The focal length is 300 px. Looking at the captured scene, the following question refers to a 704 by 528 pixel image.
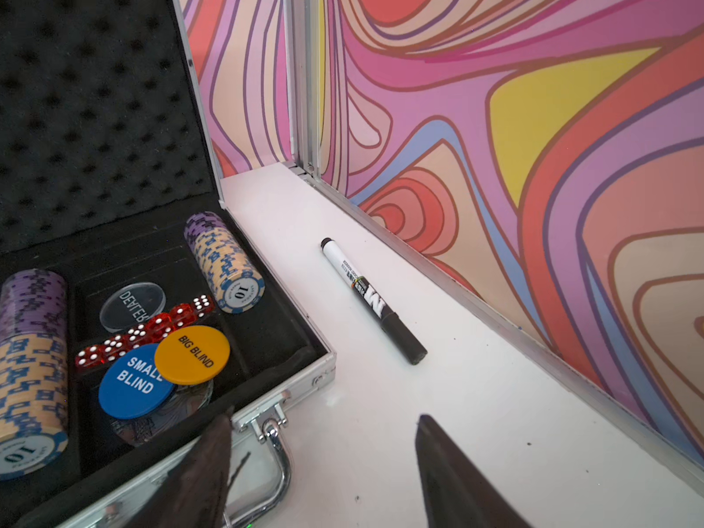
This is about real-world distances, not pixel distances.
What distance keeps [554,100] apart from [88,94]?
1.136ft

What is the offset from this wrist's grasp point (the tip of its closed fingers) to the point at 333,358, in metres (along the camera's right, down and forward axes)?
(-0.005, 0.009, 0.106)

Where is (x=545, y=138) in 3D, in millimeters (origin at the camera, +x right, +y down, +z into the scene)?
(144, -88, 239)

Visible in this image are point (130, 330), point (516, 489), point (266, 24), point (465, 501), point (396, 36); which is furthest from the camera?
point (266, 24)

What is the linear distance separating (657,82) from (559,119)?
0.048 meters

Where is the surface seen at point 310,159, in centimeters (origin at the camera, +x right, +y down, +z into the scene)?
(-7.2, -16.4, 49.6)

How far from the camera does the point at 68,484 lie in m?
0.145

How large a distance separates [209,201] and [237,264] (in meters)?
0.112

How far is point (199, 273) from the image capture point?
0.870 ft

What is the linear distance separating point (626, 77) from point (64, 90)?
14.87 inches

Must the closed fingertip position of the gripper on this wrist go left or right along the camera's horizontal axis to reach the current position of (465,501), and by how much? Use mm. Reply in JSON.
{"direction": "right", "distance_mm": 34}

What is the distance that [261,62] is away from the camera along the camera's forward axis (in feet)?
1.350

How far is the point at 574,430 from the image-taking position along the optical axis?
22.1 cm

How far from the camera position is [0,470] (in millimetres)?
140

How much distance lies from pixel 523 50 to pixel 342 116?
231 mm

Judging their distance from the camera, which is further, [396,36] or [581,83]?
[396,36]

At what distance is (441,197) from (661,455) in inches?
9.68

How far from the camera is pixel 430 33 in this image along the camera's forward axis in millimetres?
276

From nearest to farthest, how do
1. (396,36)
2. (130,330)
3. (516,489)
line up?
(516,489), (130,330), (396,36)

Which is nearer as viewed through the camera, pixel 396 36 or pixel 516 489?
pixel 516 489

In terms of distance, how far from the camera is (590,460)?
0.677ft

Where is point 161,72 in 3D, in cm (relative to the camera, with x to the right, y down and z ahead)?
(-15.7, -14.7, 22.8)

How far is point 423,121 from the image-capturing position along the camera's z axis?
313mm

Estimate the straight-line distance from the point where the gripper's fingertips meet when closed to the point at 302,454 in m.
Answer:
0.111

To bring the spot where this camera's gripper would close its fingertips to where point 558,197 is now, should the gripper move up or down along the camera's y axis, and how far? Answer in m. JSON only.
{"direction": "up", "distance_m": 0.098}

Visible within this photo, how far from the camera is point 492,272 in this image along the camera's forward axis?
12.30 inches

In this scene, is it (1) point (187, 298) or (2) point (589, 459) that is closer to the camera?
(2) point (589, 459)
